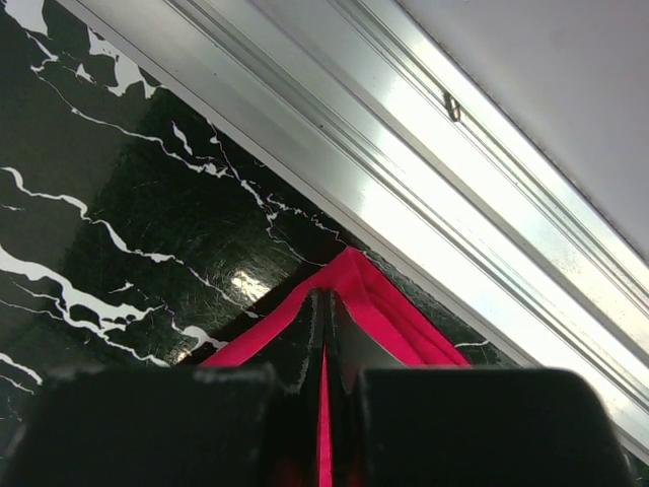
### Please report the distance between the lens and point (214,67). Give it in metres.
I'd say 0.138 m.

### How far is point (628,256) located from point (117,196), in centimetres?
Around 25.4 cm, point to point.

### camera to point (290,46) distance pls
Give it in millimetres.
145 mm.

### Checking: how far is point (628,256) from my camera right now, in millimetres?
I'd say 215 mm.

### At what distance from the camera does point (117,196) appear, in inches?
It's about 5.9 in away.

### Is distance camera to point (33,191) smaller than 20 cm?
Yep

